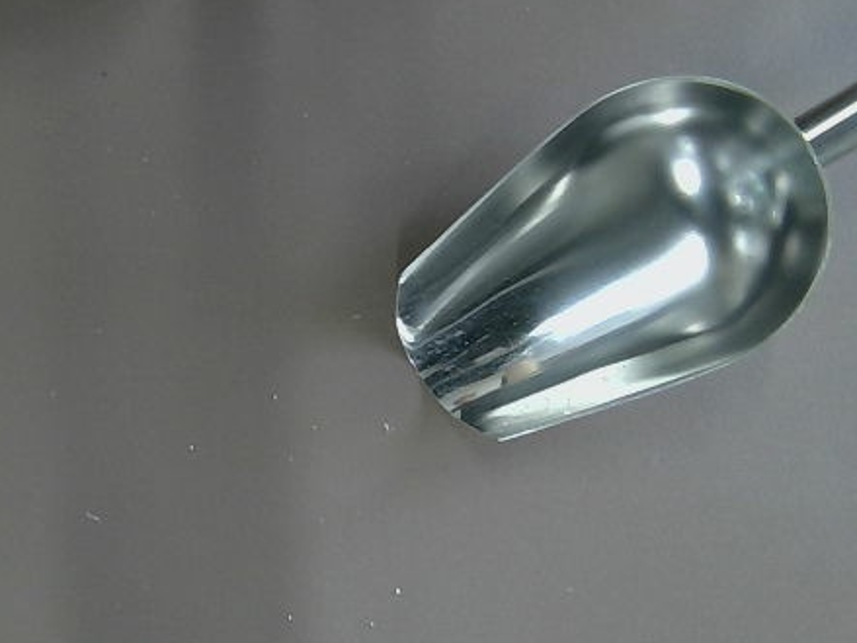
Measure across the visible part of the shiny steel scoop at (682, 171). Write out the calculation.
Physical size ~ 9.3 cm
Edges: (621, 89), (791, 316)
Size in pixels = sqrt((791 - 621)**2 + (316 - 89)**2) = 284 px
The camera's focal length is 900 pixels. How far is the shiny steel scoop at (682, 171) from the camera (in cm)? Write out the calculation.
Distance from the camera = focal length * physical size / size in pixels = 900 * 9.3 / 284 = 29.5 cm
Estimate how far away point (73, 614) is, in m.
0.35
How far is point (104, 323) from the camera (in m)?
0.35
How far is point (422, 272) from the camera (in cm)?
32.4
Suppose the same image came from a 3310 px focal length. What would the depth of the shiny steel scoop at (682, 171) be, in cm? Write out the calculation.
Distance from the camera = focal length * physical size / size in pixels = 3310 * 9.3 / 284 = 108.4 cm
